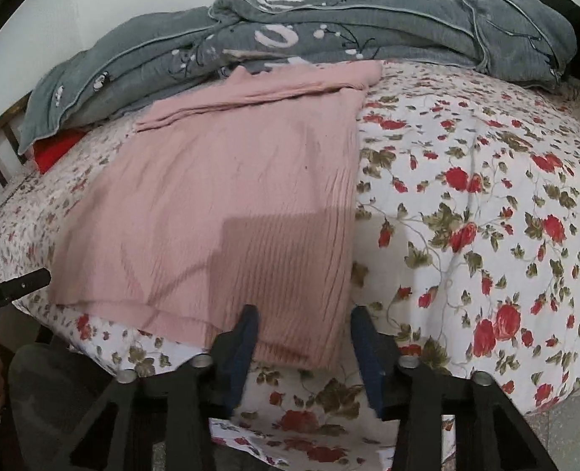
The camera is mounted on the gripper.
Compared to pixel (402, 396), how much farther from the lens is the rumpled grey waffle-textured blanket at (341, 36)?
364 millimetres
